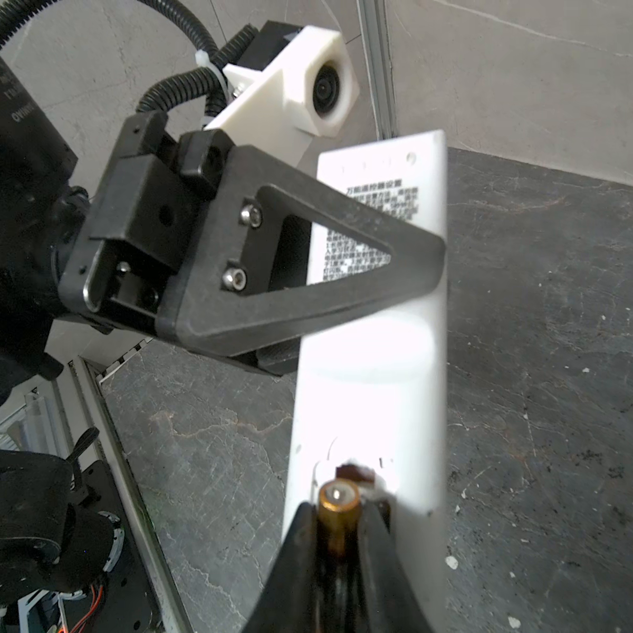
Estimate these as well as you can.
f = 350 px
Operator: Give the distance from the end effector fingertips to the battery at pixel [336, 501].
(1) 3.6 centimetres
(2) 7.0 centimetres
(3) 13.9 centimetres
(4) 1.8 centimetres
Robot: 4
